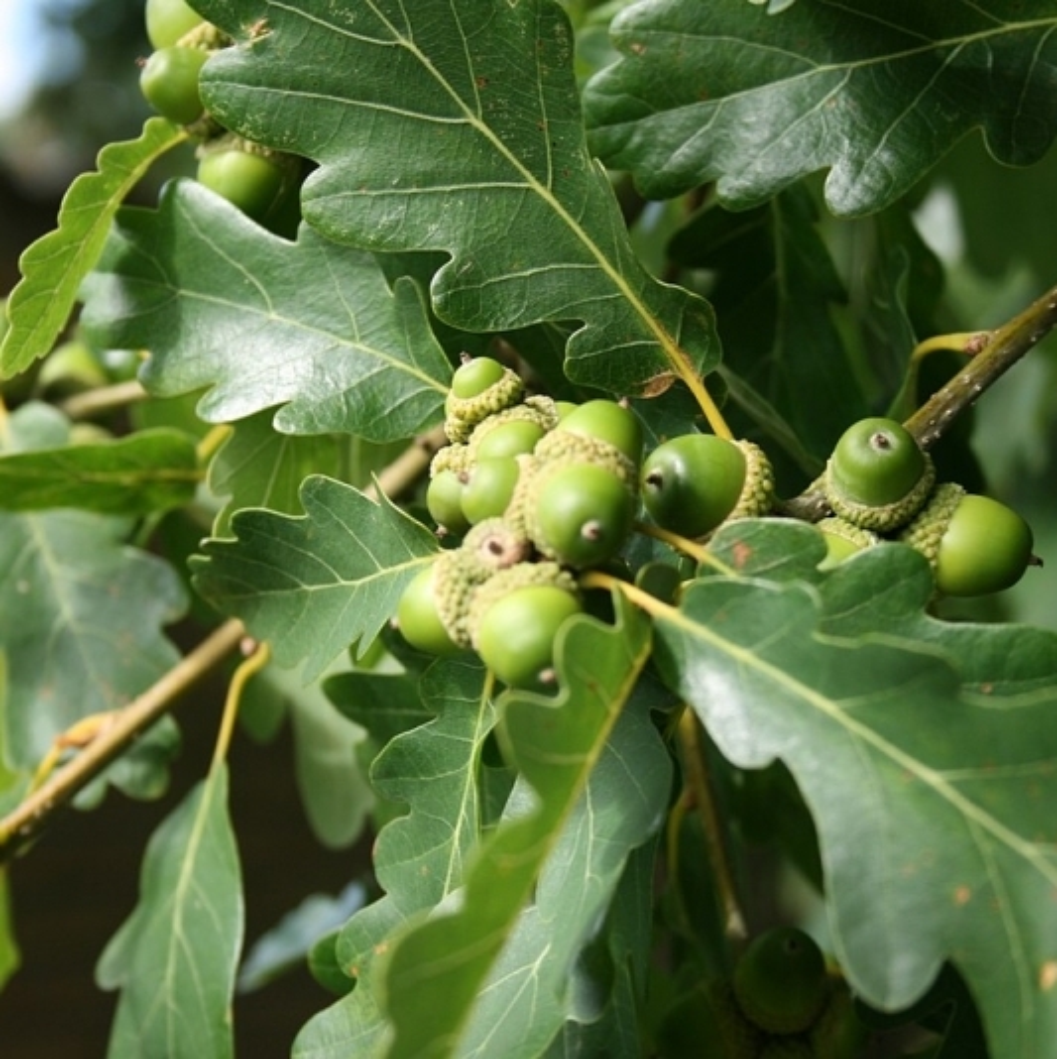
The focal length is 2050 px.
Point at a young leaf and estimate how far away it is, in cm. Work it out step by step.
Location: (264, 320)
Endpoints: (102, 260), (443, 391)
Apparent size = sqrt((443 - 102)**2 + (391 - 260)**2) = 365 px
Real size ~ 6.4 cm
Distance = focal length * real size / apparent size = 2050 * 6.4 / 365 = 35.9 cm
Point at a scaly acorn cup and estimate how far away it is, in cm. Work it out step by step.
Location: (970, 542)
Endpoints: (915, 518), (1026, 568)
Apparent size = sqrt((1026 - 915)**2 + (568 - 518)**2) = 122 px
Real size ~ 1.8 cm
Distance = focal length * real size / apparent size = 2050 * 1.8 / 122 = 30.2 cm
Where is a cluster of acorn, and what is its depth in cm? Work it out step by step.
Location: (689, 488)
Endpoints: (439, 518), (1004, 506)
Apparent size = sqrt((1004 - 439)**2 + (518 - 506)**2) = 565 px
Real size ~ 8.3 cm
Distance = focal length * real size / apparent size = 2050 * 8.3 / 565 = 30.1 cm
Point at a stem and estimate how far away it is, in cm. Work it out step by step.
Location: (710, 823)
Endpoints: (683, 710), (738, 939)
Apparent size = sqrt((738 - 683)**2 + (939 - 710)**2) = 236 px
Real size ~ 4.7 cm
Distance = focal length * real size / apparent size = 2050 * 4.7 / 236 = 40.8 cm
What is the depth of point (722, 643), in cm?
28.1
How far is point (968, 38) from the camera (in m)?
0.335
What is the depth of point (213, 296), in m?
0.367
